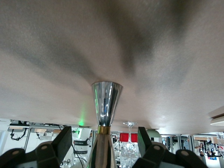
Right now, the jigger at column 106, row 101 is 1.7 in from the gripper tips.
